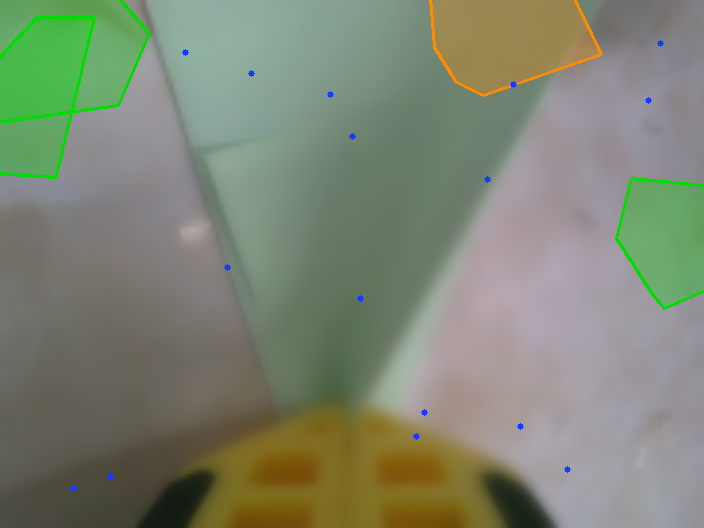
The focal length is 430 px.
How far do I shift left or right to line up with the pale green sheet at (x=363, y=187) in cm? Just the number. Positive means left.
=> -0.3
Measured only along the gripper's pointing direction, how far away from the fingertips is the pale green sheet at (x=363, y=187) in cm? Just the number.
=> 2.7
